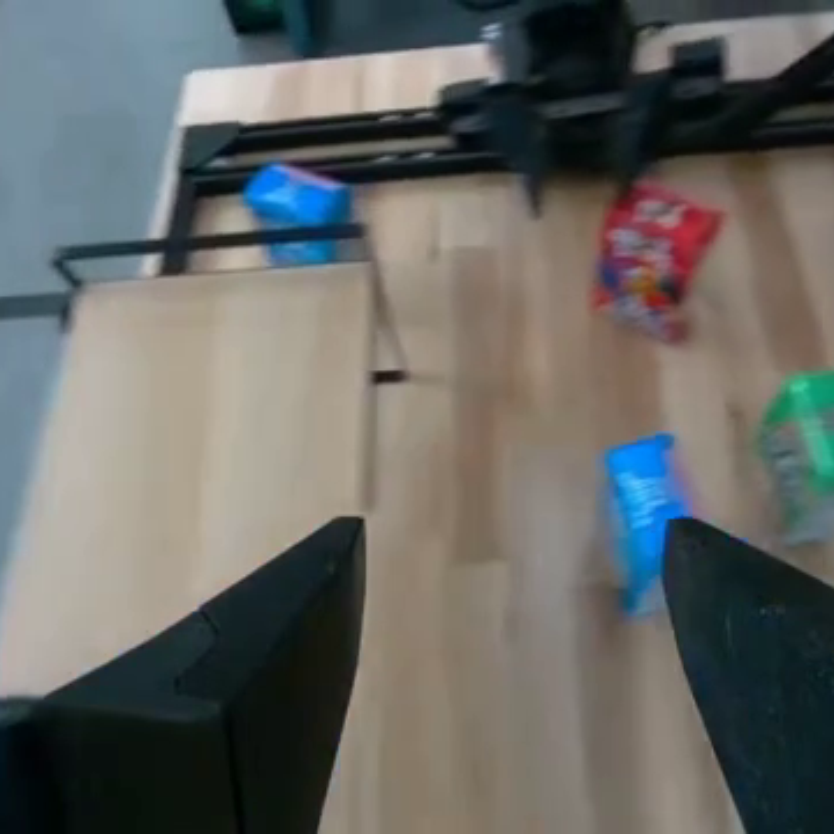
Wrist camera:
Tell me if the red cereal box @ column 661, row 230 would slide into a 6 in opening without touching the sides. yes
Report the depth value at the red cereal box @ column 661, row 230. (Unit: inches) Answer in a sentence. The range from the camera to the red cereal box @ column 661, row 230 is 20.2 in.
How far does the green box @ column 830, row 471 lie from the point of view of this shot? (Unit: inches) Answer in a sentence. The camera's distance to the green box @ column 830, row 471 comes out to 16.6 in.
